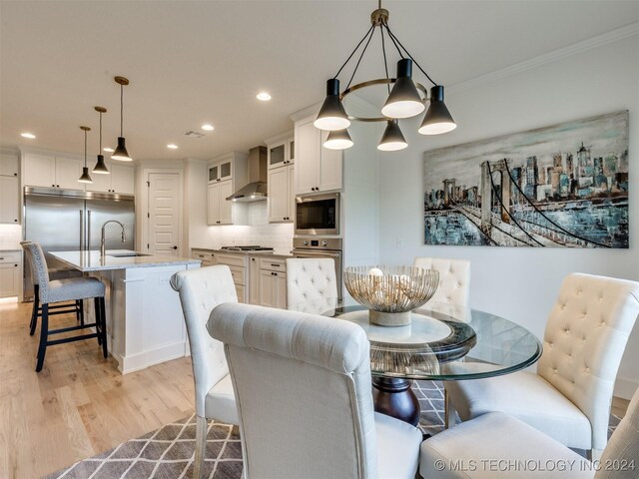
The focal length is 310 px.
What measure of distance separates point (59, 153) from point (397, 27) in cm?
584

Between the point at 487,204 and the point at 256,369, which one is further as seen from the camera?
the point at 487,204

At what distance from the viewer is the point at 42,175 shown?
203 inches

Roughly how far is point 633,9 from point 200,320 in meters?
3.14

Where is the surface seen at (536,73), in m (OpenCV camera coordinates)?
(1.75, -1.34, 2.53)

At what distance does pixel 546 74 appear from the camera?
2482 mm

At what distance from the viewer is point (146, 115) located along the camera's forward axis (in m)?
3.70

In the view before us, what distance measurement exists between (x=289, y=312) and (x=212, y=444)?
1.52m

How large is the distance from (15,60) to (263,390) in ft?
11.4

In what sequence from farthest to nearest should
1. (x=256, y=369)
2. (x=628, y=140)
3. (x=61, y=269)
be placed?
(x=61, y=269)
(x=628, y=140)
(x=256, y=369)

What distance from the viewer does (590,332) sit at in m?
1.28

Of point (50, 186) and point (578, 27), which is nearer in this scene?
point (578, 27)

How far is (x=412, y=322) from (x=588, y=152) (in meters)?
1.95

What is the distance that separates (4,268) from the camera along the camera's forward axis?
16.3 feet

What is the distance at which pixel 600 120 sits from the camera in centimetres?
222

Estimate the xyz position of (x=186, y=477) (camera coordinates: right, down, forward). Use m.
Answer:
(-0.63, 1.12, 1.48)

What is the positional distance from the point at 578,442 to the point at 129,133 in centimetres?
527

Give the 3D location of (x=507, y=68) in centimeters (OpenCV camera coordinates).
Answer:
(157, -143, 262)

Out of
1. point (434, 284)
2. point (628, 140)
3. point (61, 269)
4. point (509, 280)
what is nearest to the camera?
point (434, 284)

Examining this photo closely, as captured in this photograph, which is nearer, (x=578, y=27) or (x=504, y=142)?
(x=578, y=27)

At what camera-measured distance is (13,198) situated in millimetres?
5137

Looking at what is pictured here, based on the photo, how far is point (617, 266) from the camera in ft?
7.17

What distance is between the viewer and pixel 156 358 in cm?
273
